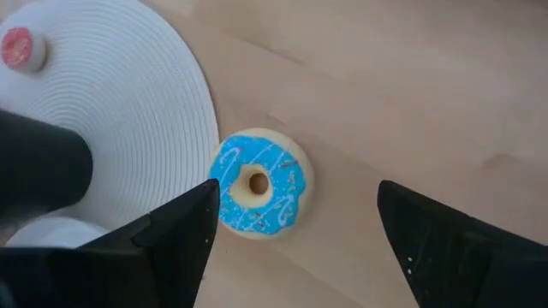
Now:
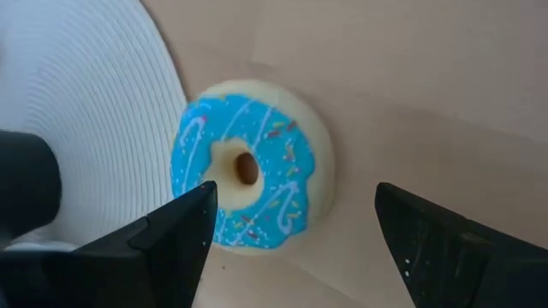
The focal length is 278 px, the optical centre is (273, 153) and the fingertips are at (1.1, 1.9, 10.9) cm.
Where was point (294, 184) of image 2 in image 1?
[291, 196]
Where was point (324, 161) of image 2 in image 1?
[309, 187]
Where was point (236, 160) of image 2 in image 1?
[251, 177]
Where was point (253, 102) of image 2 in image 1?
[273, 145]
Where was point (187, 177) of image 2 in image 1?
[221, 184]
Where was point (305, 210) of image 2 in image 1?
[295, 212]
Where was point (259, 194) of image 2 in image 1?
[269, 200]
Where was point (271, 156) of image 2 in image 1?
[280, 179]
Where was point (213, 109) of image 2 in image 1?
[247, 144]
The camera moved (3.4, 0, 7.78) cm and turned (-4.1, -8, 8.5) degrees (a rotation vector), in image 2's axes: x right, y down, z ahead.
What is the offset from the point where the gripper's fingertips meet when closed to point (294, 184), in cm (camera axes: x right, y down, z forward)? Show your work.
In image 1: (291, 196)
Lens distortion: small
Corrected for the turn = (291, 196) rotated by (4.1, 8, -8.5) degrees = (335, 170)
Shift in x = 335 − 294 = 41 px
Pixels from centre = 335 − 273 = 62 px
Depth = (focal length × move right − pixels from centre × move ahead) ÷ shift = (278 × 3.4 − 62 × 7.78) ÷ 41 = (945.2 − 482.36) ÷ 41 = 462.84 ÷ 41 = 11.3 cm
Right of the camera = (x − centre x) × depth ÷ focal length = (294 − 273) × 11.3 ÷ 278 = 0.9 cm
Down from the camera = (y − centre y) × depth ÷ focal length = (184 − 153) × 11.3 ÷ 278 = 1.3 cm
Offset = (right, down, depth) − fingertips = (0.9, 1.3, 11.3) − (1.1, 1.9, 10.9) = (-0.2, -0.6, 0.4) cm
Between the fingers? maybe
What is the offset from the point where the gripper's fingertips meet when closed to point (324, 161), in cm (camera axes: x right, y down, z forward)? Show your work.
In image 1: (309, 187)
Lens distortion: small
Corrected for the turn = (309, 187) rotated by (4.1, 8, -8.5) degrees = (352, 159)
Shift in x = 352 − 324 = 28 px
Pixels from centre = 352 − 273 = 79 px
Depth = (focal length × move right − pixels from centre × move ahead) ÷ shift = (278 × 3.4 − 79 × 7.78) ÷ 28 = (945.2 − 614.62) ÷ 28 = 330.58 ÷ 28 = 11.8 cm
Right of the camera = (x − centre x) × depth ÷ focal length = (324 − 273) × 11.8 ÷ 278 = 2.2 cm
Down from the camera = (y − centre y) × depth ÷ focal length = (161 − 153) × 11.8 ÷ 278 = 0.3 cm
Offset = (right, down, depth) − fingertips = (2.2, 0.3, 11.8) − (1.1, 1.9, 10.9) = (1.1, -1.6, 0.9) cm
Between the fingers? maybe
